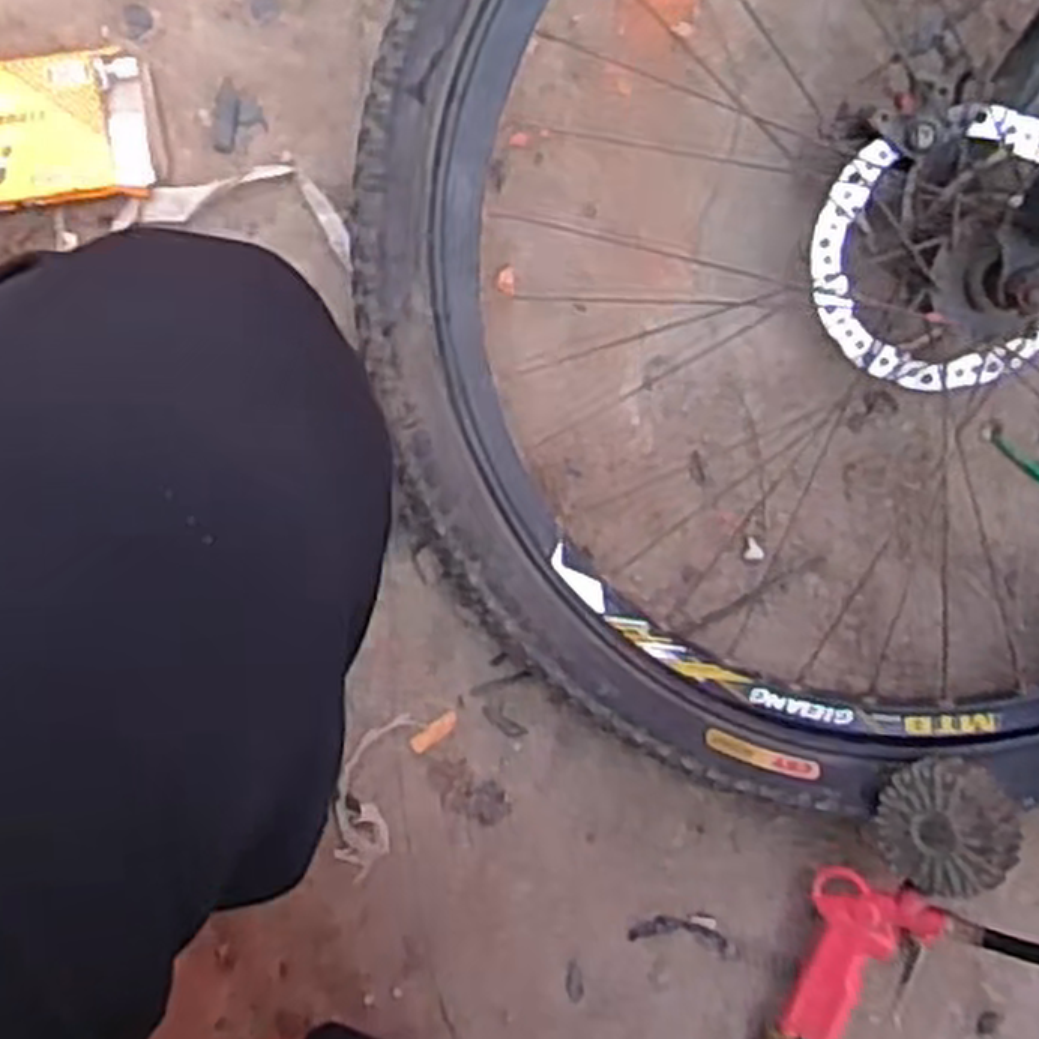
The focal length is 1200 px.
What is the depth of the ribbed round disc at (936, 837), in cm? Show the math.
Opposite edges: (868, 829), (1022, 829)
True size ≈ 8.4 cm
Size in pixels = 1022 - 868 = 154 px
Distance from the camera = focal length * true size / size in pixels = 1200 * 8.4 / 154 = 65.5 cm
